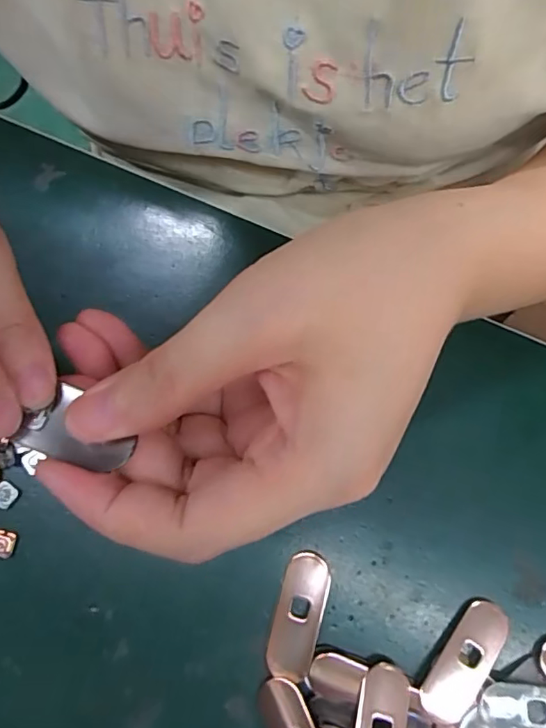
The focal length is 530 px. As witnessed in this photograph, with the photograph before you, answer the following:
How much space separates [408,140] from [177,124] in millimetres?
108

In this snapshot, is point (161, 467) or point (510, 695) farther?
point (510, 695)

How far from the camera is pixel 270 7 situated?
0.641 ft

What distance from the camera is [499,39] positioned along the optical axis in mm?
179

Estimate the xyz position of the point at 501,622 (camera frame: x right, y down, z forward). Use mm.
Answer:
(95, 108, 224)

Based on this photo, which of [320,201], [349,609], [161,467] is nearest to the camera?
[161,467]

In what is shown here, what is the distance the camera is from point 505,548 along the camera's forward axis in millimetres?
233

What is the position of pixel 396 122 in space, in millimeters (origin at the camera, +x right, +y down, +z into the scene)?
(49, -96, 211)

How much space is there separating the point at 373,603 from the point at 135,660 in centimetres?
10.3

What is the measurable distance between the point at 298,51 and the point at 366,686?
251 mm

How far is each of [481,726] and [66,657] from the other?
6.68 inches

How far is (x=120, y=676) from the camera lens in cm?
22.1

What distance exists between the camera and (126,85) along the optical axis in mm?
234

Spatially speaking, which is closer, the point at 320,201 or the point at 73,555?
the point at 73,555

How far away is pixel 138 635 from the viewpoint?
224 mm

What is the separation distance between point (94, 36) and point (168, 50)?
0.098 ft

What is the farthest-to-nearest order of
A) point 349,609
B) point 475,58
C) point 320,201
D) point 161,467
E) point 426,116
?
point 320,201
point 349,609
point 426,116
point 475,58
point 161,467

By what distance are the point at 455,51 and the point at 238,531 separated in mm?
173

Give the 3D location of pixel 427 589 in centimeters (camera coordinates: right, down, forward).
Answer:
(6.6, 9.7, 23.0)

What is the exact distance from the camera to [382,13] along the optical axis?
17.7cm

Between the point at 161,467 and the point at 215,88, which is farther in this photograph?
the point at 215,88

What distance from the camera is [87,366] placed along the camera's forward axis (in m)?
0.149

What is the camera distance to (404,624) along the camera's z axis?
22.7 centimetres
